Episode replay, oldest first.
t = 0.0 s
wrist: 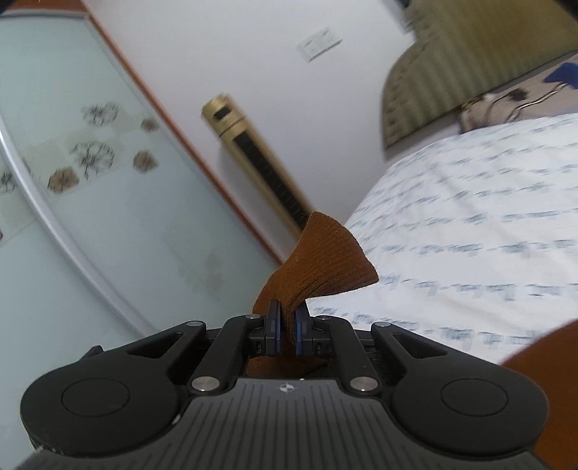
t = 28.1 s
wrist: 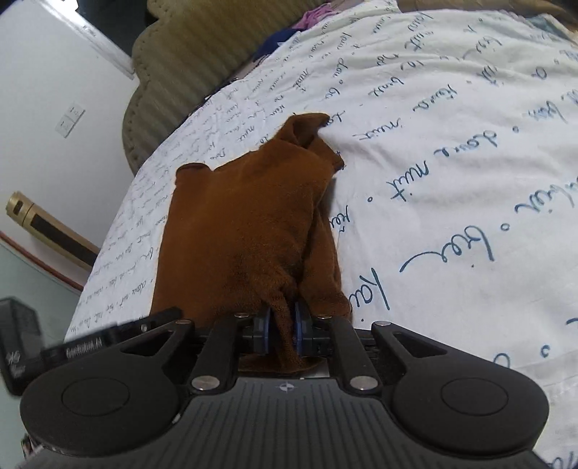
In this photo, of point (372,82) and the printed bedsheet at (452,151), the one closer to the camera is the printed bedsheet at (452,151).
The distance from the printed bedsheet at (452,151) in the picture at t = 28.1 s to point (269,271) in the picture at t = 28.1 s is 0.13 m.
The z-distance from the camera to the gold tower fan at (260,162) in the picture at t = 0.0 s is 1.00 m.
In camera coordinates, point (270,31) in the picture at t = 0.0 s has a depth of 0.91 m.
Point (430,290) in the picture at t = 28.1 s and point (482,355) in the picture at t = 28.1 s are 0.04 m apart.
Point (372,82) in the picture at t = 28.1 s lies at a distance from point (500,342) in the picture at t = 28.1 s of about 0.25 m.
